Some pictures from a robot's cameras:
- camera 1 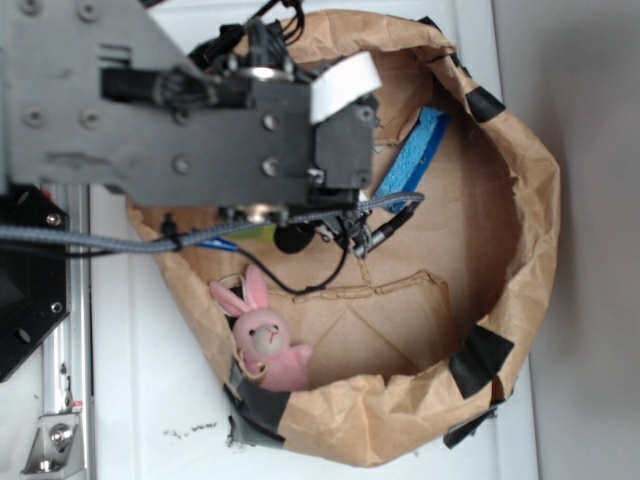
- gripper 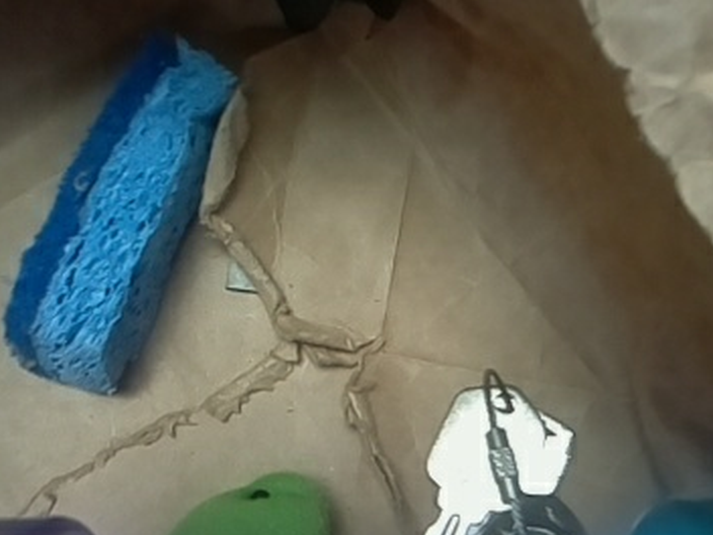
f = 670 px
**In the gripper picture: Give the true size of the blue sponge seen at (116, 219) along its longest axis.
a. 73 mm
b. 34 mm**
a.

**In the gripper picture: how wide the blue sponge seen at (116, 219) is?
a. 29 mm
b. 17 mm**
a.

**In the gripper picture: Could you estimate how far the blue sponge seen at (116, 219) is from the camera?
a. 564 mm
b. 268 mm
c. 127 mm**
c.

